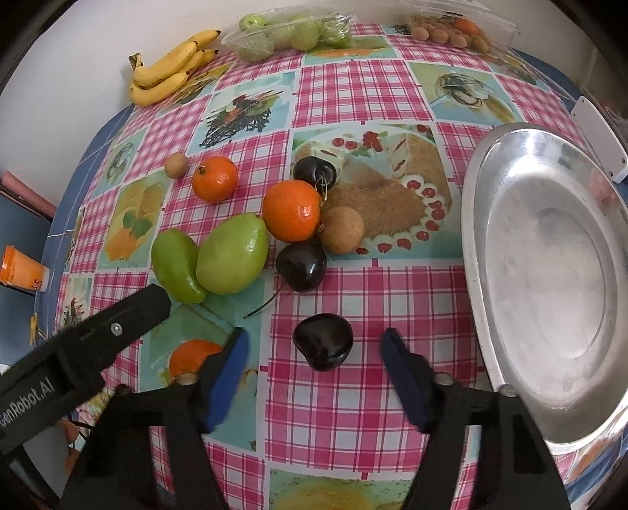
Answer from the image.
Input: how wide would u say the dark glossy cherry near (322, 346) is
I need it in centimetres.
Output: ~2.8 centimetres
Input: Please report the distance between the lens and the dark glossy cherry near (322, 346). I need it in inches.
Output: ~4.4 inches
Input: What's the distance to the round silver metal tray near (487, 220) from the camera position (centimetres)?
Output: ~12.3 centimetres
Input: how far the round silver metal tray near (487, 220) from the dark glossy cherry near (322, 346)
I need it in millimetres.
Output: ~128 millimetres
